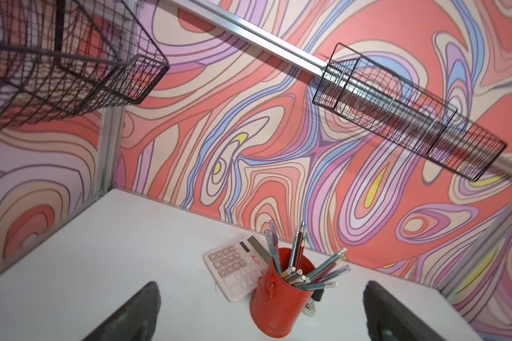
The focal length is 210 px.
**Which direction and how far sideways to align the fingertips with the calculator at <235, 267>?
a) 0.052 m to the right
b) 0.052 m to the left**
b

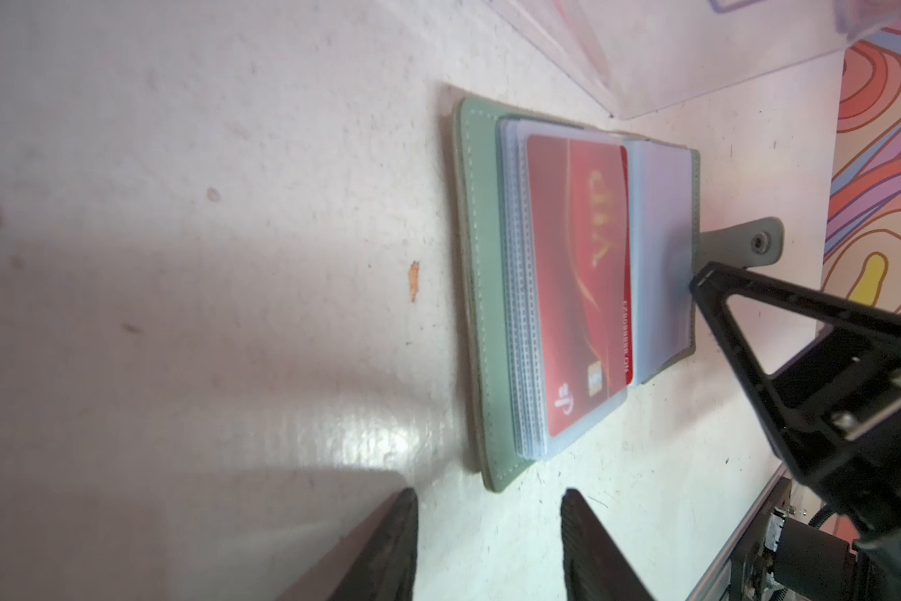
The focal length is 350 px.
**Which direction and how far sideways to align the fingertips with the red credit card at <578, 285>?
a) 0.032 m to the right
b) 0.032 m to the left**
a

